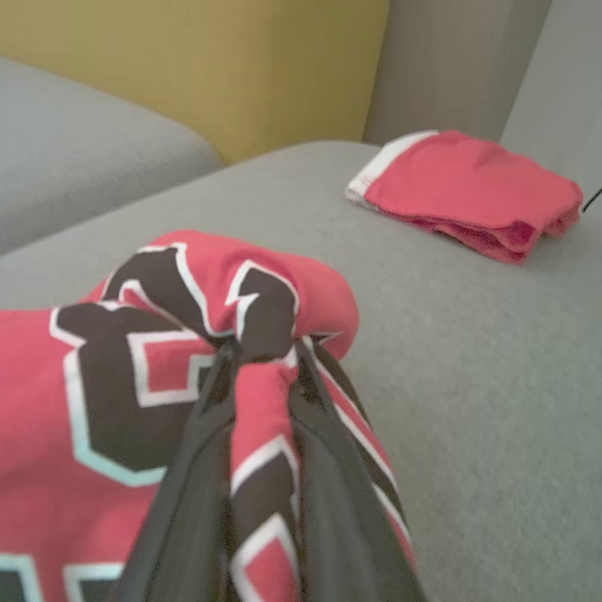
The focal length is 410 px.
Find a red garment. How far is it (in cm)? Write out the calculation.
Location: (442, 181)
Edges: (379, 153), (565, 230)
Size in the image = sqrt((565 - 379)^2 + (230 - 153)^2) = 201 px
Real size: about 17.2 cm
Distance from the camera = focal length * real size / size in the image = 410 * 17.2 / 201 = 35.1 cm
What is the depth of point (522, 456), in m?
0.188
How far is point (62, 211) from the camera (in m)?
0.452
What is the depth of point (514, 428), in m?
0.199
